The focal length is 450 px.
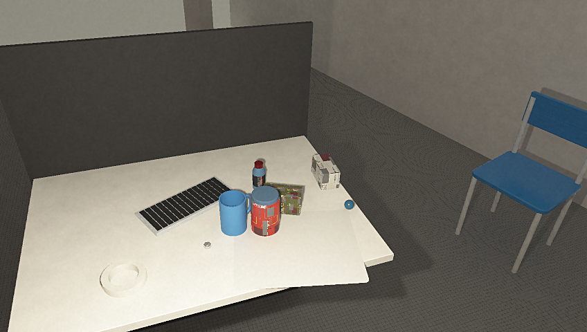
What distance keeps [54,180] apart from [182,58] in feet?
2.00

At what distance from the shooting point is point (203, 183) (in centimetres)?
153.3

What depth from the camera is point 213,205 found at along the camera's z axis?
144.8 centimetres

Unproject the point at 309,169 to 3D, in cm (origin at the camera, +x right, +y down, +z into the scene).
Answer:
(5.9, 1.4, 165.2)

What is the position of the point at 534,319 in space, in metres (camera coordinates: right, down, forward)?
(1.209, 0.771, 2.272)

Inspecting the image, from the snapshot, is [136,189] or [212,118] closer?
[136,189]

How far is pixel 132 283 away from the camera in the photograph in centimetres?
115.8

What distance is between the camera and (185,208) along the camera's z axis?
1.42 meters

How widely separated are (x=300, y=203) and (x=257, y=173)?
0.626 ft

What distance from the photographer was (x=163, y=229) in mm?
1345

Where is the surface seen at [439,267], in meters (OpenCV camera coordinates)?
(0.824, 0.571, 2.544)

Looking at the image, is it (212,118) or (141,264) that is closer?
(141,264)

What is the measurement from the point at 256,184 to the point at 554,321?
176.5cm

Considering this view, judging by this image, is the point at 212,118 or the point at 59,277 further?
the point at 212,118

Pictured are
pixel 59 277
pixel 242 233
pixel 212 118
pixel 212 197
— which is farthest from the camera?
pixel 212 118

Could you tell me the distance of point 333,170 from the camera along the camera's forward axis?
5.029 ft

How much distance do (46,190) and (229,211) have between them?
67.3 cm

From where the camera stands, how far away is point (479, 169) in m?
2.55

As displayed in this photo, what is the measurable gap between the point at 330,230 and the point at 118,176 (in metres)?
0.77

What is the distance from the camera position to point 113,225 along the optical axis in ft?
4.50

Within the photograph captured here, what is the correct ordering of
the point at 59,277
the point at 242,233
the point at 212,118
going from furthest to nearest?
the point at 212,118
the point at 242,233
the point at 59,277

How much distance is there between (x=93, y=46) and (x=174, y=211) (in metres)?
0.57

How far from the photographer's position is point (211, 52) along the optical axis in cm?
152.9
